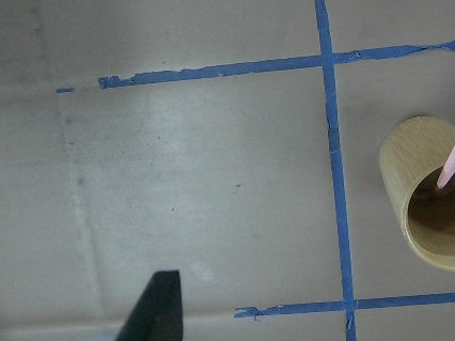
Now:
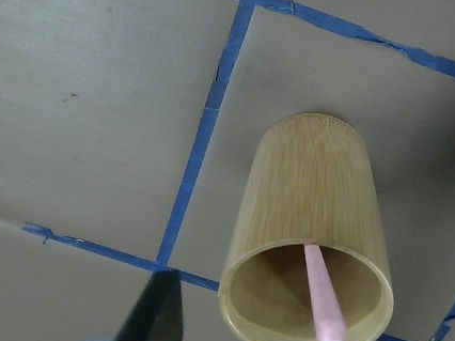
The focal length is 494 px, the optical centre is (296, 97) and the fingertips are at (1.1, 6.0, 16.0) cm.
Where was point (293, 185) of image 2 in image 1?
[416, 149]
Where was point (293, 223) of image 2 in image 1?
[428, 161]
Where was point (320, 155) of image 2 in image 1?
[425, 132]
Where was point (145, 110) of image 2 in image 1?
[290, 174]
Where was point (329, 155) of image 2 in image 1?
[431, 129]
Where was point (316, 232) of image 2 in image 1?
[446, 156]
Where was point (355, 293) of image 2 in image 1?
out of view
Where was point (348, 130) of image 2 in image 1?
[437, 118]
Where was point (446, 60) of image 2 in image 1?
out of view
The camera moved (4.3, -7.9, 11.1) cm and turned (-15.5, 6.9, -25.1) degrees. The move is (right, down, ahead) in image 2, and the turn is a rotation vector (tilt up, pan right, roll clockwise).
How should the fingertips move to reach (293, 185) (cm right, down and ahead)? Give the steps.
Match in image 1: (416, 149)
Lens distortion: small
Without the rotation = (416, 149) rotated by (15.5, -6.9, 25.1) degrees = (352, 51)
Shift in y = 51 - 185 = -134 px
Pixels from centre = 51 - 97 = -46 px
Depth = (focal length * move down - pixels from centre * move ahead) / shift = (494 * (-7.9) - (-46) * 11.1) / (-134) = (-3902.6 - (-510.6)) / (-134) = -3392 / (-134) = 25.3 cm
Right of the camera = (x - centre x) * depth / focal length = (293 - 296) * 25.3 / 494 = -0.2 cm
Down from the camera = (y - centre y) * depth / focal length = (185 - 97) * 25.3 / 494 = 4.5 cm
From the fingertips = (right, down, depth) - fingertips = (-0.2, 4.5, 25.3) - (1.1, 6.0, 16.0) = (-1.3, -1.5, 9.3) cm
Would the fingertips close on that exact spot? no
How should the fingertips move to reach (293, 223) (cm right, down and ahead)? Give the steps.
Match in image 1: (428, 161)
Lens distortion: small
Without the rotation = (428, 161) rotated by (15.5, -6.9, 25.1) degrees = (357, 67)
Shift in y = 67 - 223 = -156 px
Pixels from centre = 67 - 97 = -30 px
Depth = (focal length * move down - pixels from centre * move ahead) / shift = (494 * (-7.9) - (-30) * 11.1) / (-156) = (-3902.6 - (-333)) / (-156) = -3569.6 / (-156) = 22.9 cm
Right of the camera = (x - centre x) * depth / focal length = (293 - 296) * 22.9 / 494 = -0.1 cm
Down from the camera = (y - centre y) * depth / focal length = (223 - 97) * 22.9 / 494 = 5.8 cm
From the fingertips = (right, down, depth) - fingertips = (-0.1, 5.8, 22.9) - (1.1, 6.0, 16.0) = (-1.2, -0.2, 6.9) cm
Would the fingertips close on that exact spot? no
